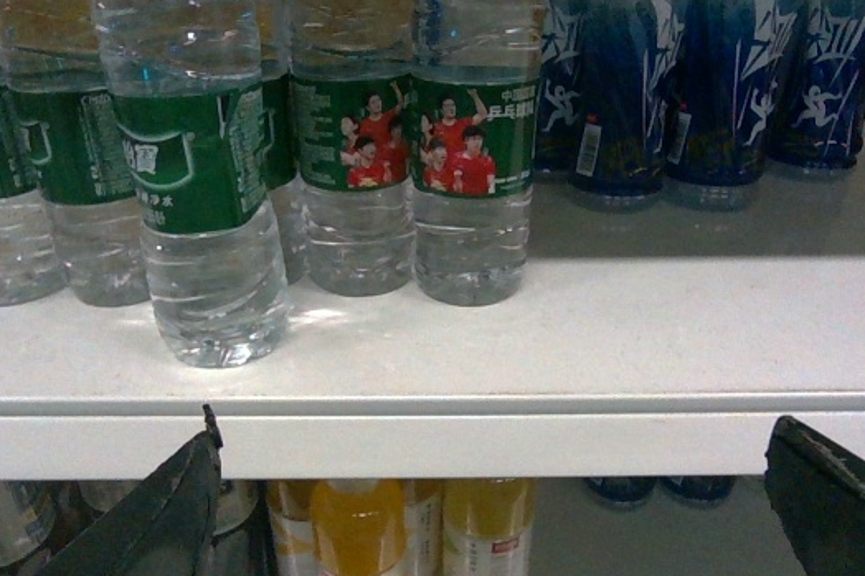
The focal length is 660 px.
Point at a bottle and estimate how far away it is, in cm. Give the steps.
Location: (174, 15)
Edges: (122, 134), (259, 113)
Apparent size = sqrt((259 - 122)^2 + (134 - 113)^2) = 139 px
Actual size ≈ 5.3 cm
Distance from the camera = focal length * actual size / apparent size = 660 * 5.3 / 139 = 25.2 cm
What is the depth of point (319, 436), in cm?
29.0
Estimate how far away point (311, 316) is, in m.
0.351
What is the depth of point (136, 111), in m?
0.246
